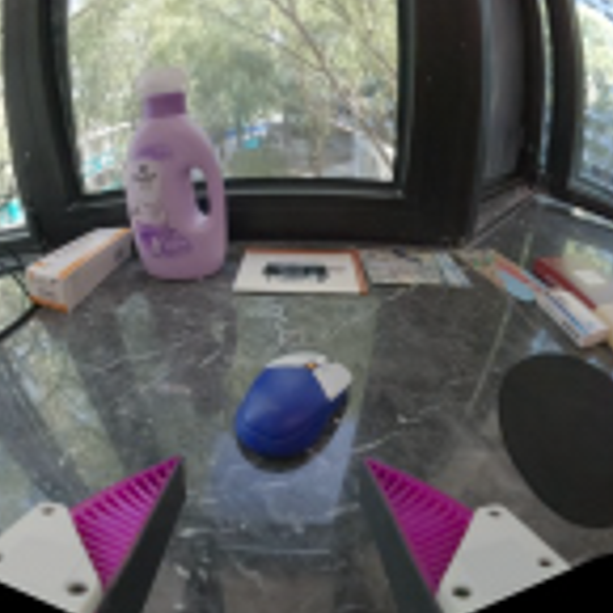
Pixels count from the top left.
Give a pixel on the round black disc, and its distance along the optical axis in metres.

(577, 441), 0.250 m

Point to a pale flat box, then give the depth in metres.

(78, 264), 0.405 m

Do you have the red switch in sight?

no

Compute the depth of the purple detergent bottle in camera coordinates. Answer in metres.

about 0.402 m

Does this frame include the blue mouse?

yes

